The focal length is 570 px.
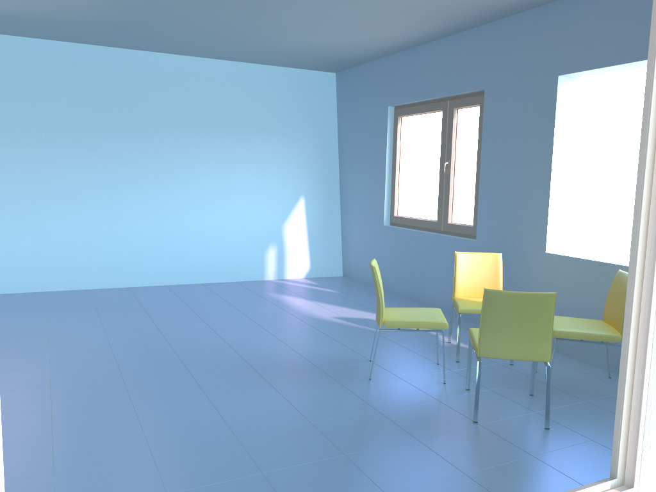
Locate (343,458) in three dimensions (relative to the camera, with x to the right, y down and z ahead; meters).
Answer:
(0.07, 0.94, 2.50)

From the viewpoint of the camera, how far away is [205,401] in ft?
10.1

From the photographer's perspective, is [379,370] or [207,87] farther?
[207,87]

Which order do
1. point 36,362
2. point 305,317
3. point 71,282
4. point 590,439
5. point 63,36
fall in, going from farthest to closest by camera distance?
point 71,282
point 63,36
point 305,317
point 36,362
point 590,439

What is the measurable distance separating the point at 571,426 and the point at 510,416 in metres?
0.29

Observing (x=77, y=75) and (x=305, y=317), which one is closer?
(x=305, y=317)

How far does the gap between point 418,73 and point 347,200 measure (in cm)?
189

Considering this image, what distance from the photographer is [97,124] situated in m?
5.81

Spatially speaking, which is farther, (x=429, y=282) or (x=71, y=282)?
(x=71, y=282)

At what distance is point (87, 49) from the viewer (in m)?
5.78

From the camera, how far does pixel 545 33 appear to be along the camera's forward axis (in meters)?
4.12

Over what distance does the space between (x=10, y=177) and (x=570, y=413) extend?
5253mm

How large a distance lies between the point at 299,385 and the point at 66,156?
3.79 metres

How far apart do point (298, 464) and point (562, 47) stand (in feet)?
10.9

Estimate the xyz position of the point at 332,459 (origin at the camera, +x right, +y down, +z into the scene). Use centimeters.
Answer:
(2, 94, 249)

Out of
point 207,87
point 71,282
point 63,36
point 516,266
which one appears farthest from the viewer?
point 207,87

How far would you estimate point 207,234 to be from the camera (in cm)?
633

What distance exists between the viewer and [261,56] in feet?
20.3

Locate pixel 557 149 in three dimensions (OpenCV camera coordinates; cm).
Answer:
(166, -70, 411)

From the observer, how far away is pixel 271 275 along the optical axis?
6.69m

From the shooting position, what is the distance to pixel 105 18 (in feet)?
15.7

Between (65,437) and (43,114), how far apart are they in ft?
13.1

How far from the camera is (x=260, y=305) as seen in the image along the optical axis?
17.6ft
